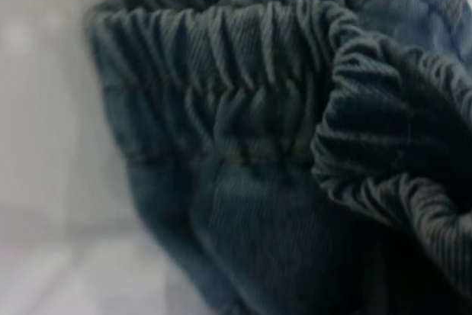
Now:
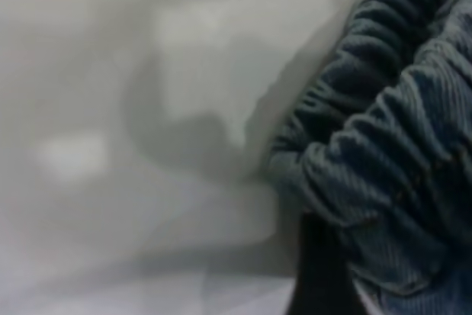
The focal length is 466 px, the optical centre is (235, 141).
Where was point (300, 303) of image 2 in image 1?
on the gripper
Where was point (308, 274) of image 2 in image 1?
on the gripper
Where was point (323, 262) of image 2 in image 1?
on the gripper
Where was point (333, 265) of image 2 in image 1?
on the gripper
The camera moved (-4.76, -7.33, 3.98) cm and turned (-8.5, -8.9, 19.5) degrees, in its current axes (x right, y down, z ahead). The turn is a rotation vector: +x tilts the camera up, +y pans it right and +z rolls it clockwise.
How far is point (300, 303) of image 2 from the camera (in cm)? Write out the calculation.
Same point in image 1: it moves with the camera, so can't triangulate
Depth ~ 8.5 cm
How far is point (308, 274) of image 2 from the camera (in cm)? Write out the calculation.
Same point in image 1: it moves with the camera, so can't triangulate
Depth ~ 9.6 cm
